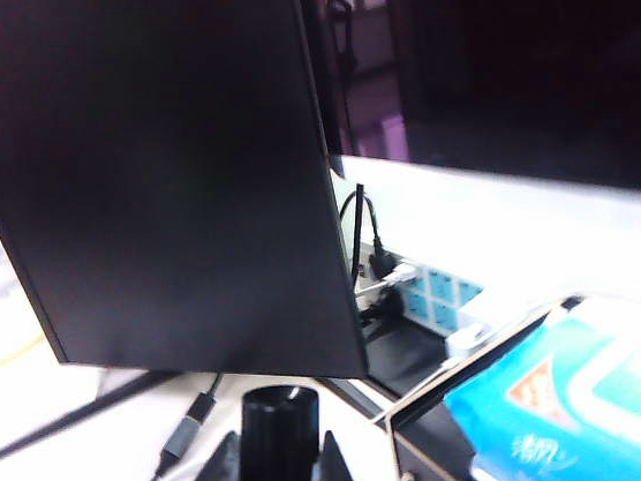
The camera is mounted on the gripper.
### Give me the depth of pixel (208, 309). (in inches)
19.6in

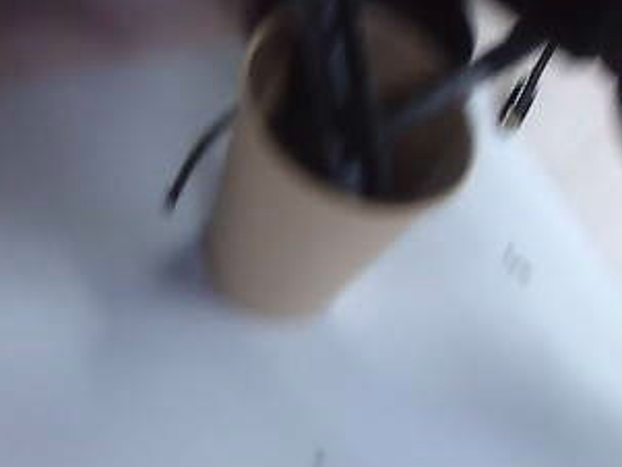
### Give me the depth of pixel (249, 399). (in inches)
12.6in

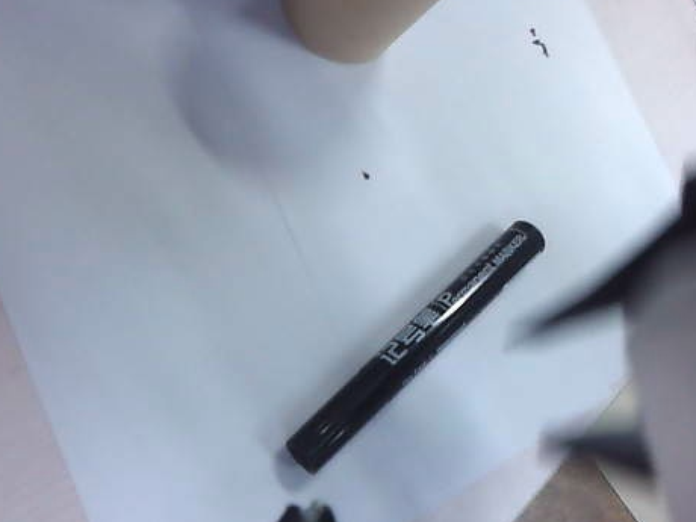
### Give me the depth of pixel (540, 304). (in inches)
12.0in

